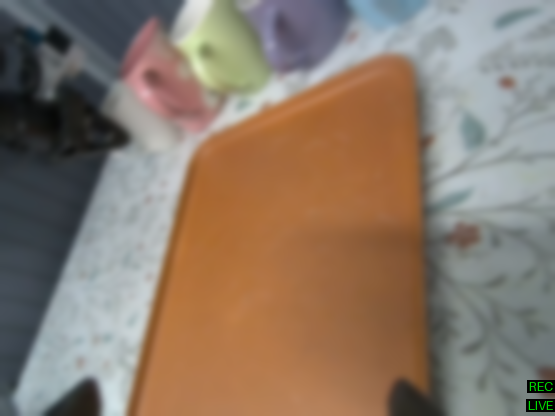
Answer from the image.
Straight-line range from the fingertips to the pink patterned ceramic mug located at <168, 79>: 35.2 cm.
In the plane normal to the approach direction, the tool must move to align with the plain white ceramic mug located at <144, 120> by 14.0 cm to the left and 3.0 cm up.
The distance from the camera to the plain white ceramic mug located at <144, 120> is 41.9 cm.
